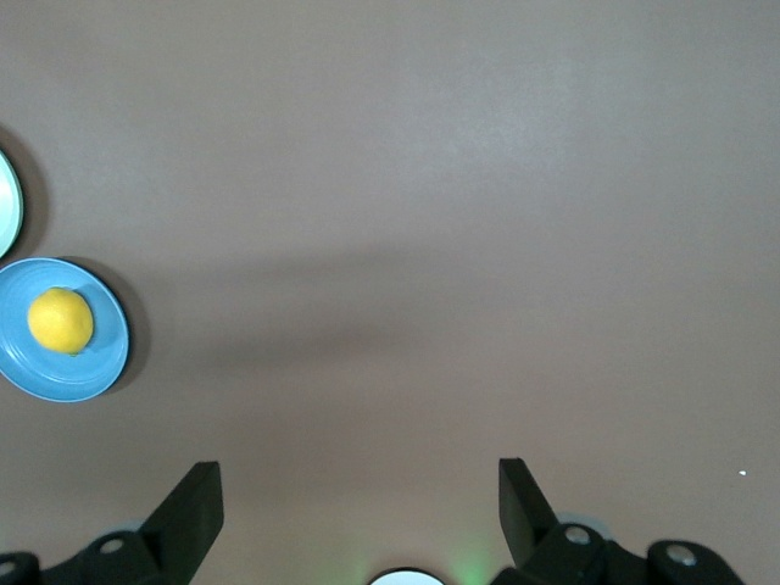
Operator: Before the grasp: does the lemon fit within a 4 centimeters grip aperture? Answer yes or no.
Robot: No
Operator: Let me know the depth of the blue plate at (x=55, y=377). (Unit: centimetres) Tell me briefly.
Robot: That's 64.7 centimeters.
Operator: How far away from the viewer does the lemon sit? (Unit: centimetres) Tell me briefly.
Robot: Depth: 58.3 centimeters.
